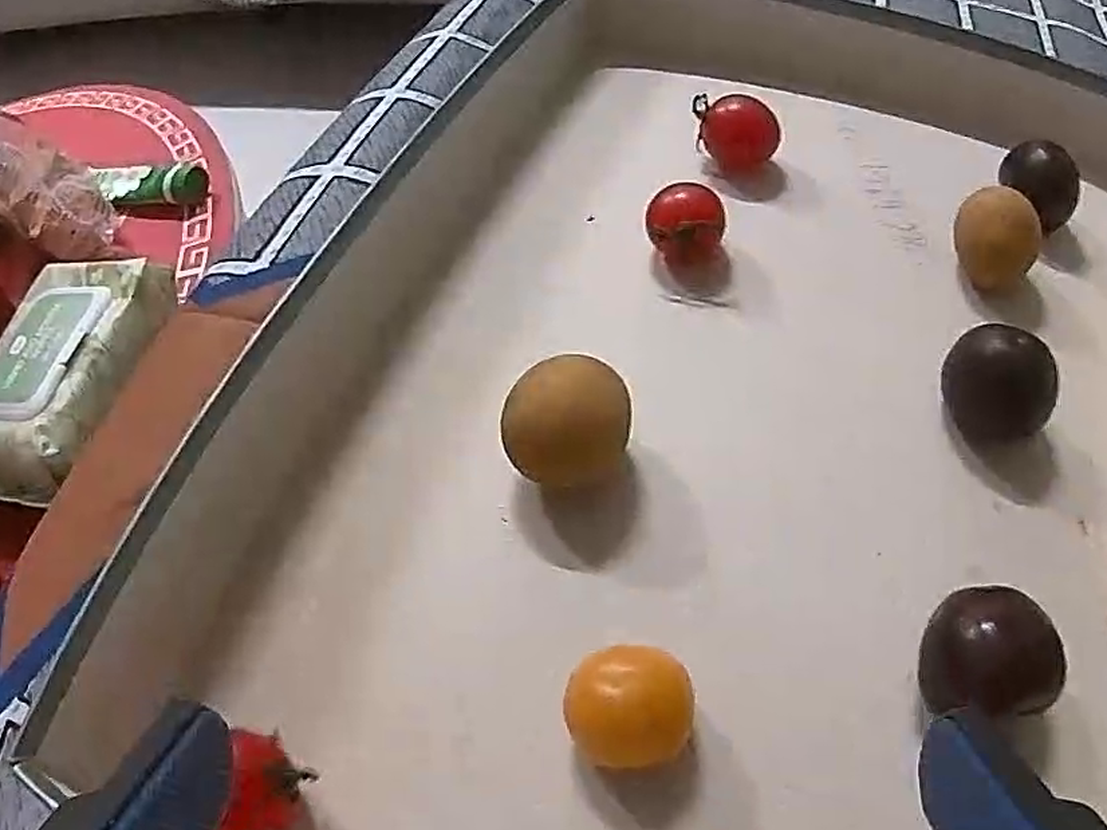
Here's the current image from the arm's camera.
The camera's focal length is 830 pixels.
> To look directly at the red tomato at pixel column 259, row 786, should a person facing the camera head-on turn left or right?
right
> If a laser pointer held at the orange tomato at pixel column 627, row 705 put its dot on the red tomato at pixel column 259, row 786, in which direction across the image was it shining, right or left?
left
